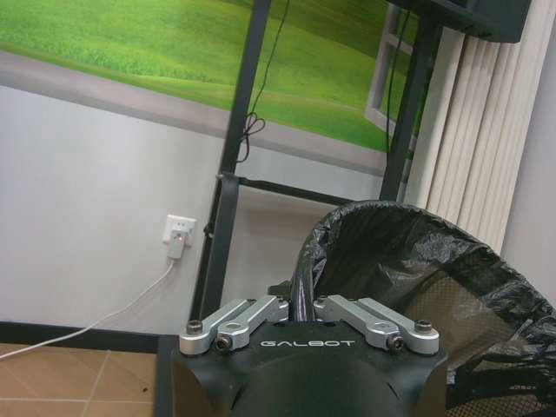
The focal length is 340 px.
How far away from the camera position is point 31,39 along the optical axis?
88.6cm

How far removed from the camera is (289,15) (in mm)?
1048

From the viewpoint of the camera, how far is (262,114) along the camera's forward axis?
1067mm

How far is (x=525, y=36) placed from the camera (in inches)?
43.85

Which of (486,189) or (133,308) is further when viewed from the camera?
(486,189)

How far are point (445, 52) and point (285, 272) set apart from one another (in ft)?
2.932

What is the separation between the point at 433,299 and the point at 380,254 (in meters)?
0.059

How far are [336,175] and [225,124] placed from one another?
40.3 cm

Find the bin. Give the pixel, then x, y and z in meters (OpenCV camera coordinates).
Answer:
[408, 278], at (0.113, 0.056, 0.293)

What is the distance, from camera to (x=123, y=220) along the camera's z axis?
99.9 centimetres

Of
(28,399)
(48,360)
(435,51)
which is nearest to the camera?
(28,399)

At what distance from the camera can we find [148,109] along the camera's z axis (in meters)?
0.980

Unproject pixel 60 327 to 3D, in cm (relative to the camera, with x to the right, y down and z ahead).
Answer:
(-62.8, 33.0, 98.0)

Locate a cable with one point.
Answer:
(162, 276)

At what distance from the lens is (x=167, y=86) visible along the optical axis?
0.985m

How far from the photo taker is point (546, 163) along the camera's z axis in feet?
3.674

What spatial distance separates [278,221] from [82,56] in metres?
0.726

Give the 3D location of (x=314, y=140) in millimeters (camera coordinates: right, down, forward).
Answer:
(118, -238, 1119)

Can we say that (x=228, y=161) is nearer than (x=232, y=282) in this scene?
Yes
